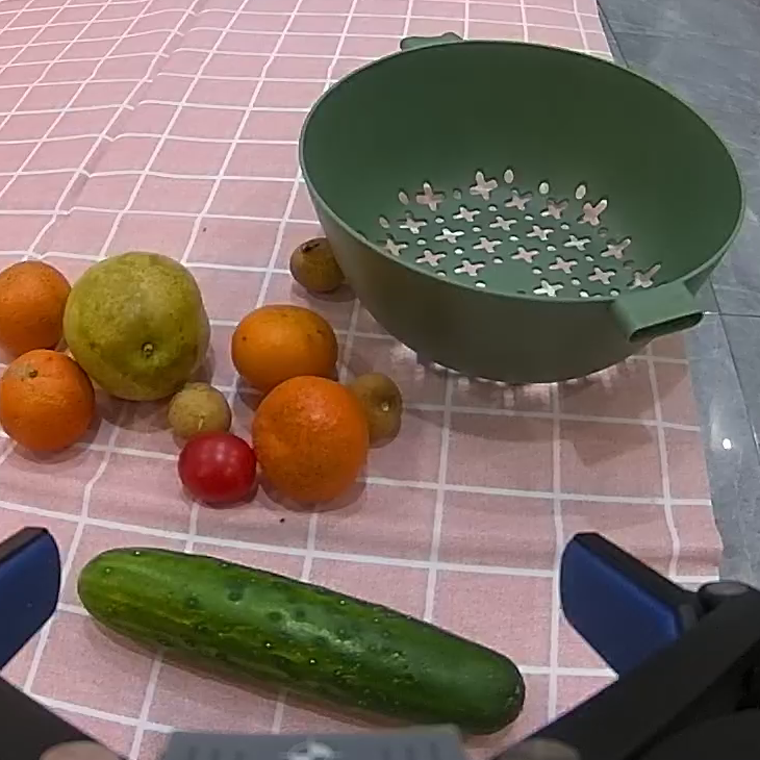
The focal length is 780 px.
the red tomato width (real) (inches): 1.2
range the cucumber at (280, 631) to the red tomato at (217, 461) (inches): 3.3
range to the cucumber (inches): 9.2
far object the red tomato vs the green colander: green colander
